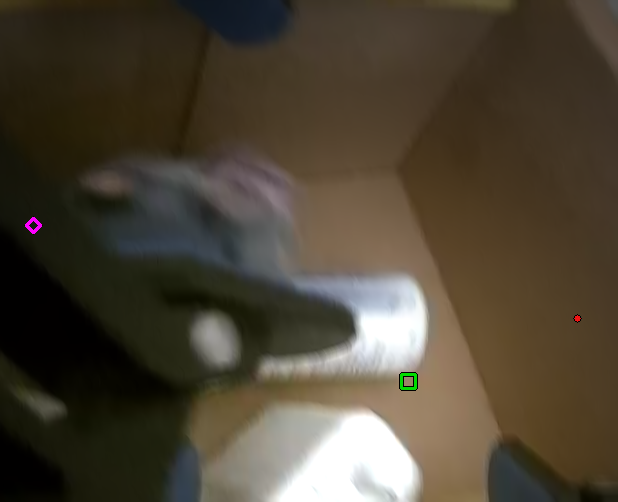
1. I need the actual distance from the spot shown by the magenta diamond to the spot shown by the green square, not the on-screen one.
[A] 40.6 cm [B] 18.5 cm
B
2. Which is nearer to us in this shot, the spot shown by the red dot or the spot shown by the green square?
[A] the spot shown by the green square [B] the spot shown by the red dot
B
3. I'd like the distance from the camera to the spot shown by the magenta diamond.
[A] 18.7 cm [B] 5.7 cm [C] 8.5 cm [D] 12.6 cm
B
